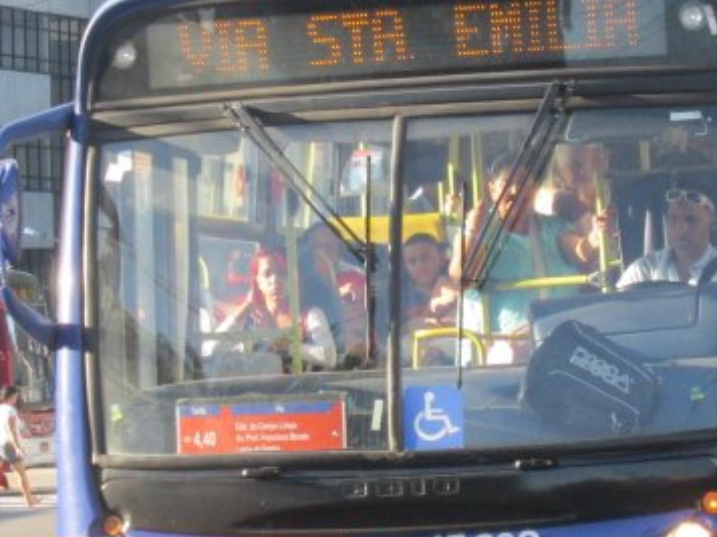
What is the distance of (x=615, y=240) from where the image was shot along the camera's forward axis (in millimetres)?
7059

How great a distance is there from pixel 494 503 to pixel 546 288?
725mm

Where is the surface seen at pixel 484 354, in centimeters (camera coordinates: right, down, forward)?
(40, 27, 697)

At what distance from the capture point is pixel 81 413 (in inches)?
292

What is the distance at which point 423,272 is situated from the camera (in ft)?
23.2

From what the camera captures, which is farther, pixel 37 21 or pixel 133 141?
pixel 37 21

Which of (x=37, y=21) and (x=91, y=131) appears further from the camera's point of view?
(x=37, y=21)

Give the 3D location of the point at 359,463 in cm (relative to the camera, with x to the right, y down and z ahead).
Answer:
(0, 62, 693)

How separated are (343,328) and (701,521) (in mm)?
1325

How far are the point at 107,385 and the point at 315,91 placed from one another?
1.20 m

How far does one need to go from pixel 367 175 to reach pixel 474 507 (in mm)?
1152

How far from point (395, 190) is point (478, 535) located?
3.79 feet

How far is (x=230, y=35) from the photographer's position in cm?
750

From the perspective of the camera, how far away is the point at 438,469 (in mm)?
6852

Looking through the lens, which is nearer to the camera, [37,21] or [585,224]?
[585,224]

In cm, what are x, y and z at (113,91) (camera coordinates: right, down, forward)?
(-83, -60, 761)

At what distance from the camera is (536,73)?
7.14 meters

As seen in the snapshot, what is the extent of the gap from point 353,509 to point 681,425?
106 centimetres

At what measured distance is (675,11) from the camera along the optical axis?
23.4 ft

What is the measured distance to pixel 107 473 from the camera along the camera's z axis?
7298 millimetres

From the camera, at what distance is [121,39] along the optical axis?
7632 millimetres
